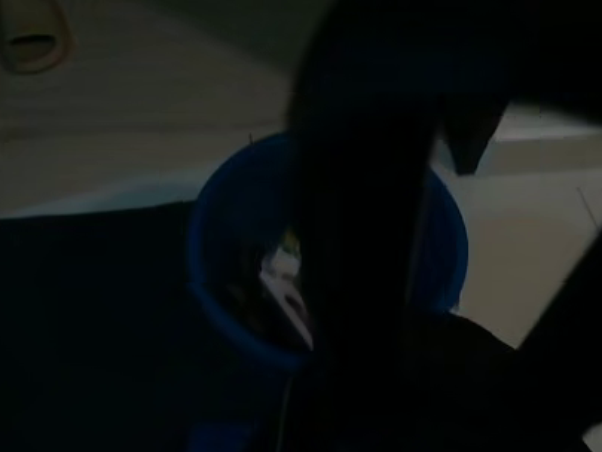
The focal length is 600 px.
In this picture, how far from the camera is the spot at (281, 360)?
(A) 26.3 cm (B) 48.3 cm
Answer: (B)
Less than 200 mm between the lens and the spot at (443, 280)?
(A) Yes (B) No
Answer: (B)
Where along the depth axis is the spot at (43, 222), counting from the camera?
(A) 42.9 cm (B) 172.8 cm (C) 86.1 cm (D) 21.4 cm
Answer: (C)
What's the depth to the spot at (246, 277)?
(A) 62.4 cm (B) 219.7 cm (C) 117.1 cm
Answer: (A)
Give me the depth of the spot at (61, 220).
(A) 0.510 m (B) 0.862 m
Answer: (B)
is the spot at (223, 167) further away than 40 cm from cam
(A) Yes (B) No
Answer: (A)
